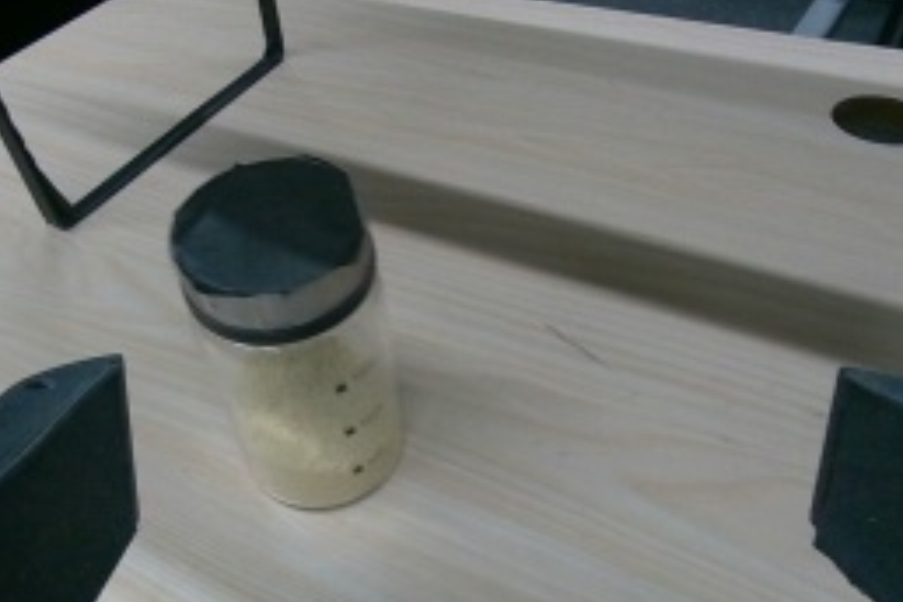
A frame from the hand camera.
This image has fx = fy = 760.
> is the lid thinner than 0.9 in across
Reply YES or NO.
NO
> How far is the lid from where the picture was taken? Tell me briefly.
Approximately 7.8 in.
